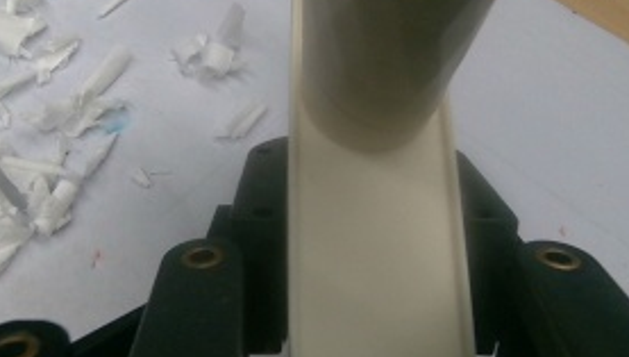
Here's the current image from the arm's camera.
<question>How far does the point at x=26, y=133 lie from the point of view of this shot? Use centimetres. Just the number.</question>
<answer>20.4</answer>
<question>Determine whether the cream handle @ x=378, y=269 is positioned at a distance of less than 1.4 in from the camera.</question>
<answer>no</answer>
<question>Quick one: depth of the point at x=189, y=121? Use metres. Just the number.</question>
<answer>0.223</answer>
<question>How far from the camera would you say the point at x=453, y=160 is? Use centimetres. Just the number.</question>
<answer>8.6</answer>
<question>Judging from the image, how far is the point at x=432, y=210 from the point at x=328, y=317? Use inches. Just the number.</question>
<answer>1.0</answer>
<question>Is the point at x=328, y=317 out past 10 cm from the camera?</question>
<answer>no</answer>
